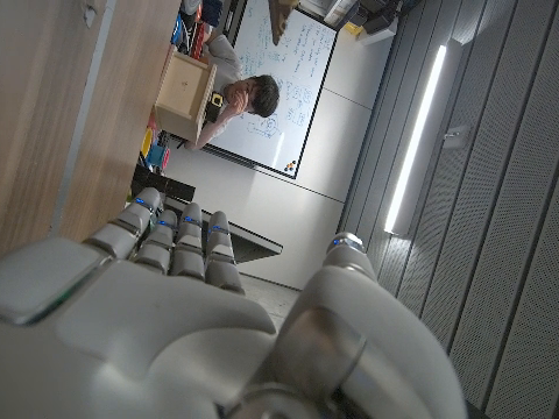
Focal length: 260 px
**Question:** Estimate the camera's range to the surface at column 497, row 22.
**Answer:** Maybe 1.72 metres.

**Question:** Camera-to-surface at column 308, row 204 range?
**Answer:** 2.44 metres, roughly.

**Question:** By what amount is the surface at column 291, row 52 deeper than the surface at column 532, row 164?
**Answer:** Roughly 0.71 metres farther from the camera.

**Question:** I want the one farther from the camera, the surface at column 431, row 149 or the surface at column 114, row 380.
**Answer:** The surface at column 431, row 149 is the farther one.

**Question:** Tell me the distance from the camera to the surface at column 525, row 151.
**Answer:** 1.40 metres from the camera.

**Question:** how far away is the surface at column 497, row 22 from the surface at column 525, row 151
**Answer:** It's about 0.83 metres.

